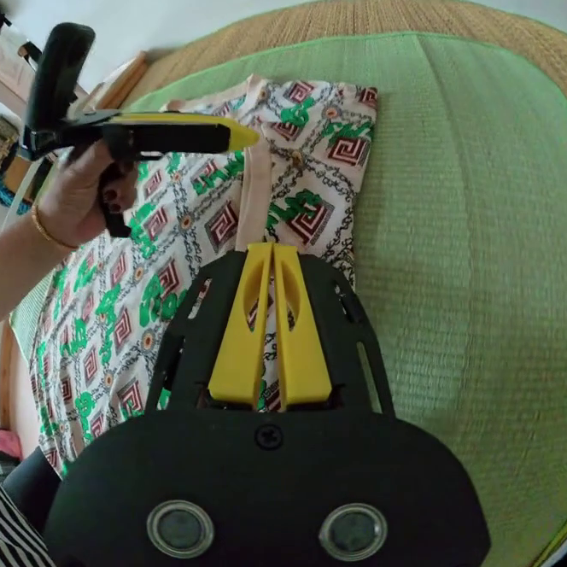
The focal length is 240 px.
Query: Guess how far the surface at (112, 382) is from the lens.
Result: about 238 mm
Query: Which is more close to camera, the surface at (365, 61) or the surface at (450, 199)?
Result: the surface at (450, 199)
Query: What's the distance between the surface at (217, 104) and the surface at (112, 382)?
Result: about 435 mm
